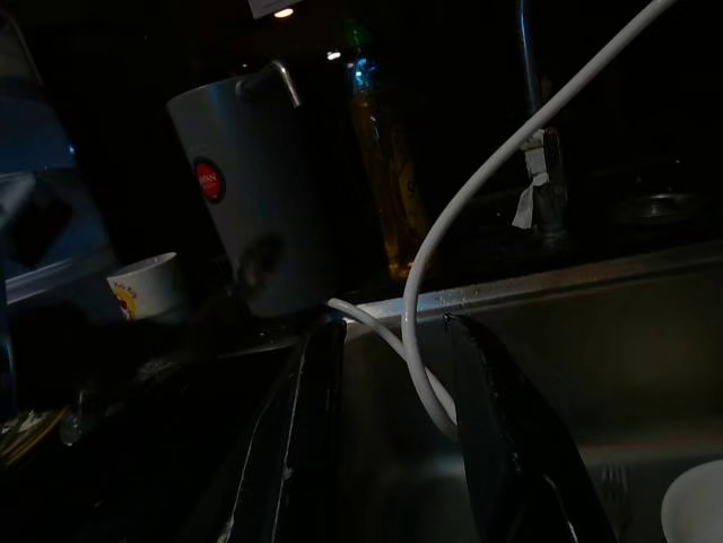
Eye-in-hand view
Estimate how far from the lens the spot at column 525, row 62 is. Tell me briefly.
Answer: Somewhere near 0.437 m.
What's the z-distance of the spot at column 298, row 300 from the camera? Tell me briefly.
Answer: Estimated at 0.485 m.
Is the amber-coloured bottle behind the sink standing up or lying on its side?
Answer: Standing up
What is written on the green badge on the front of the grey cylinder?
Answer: The round badge on the grey cylinder is red, not green, and its lettering is too blurry to read with certainty.
Does the camera see the spot at column 69, row 147 from a shorter distance than the spot at column 359, row 306? Reply YES or NO.
Answer: NO
How far away from the viewer does the grey kettle at column 259, row 192 sit? Tell me briefly.
Answer: Close to 0.449 m.
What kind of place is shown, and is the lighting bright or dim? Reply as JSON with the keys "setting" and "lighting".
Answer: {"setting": "kitchen sink area", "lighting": "dim"}
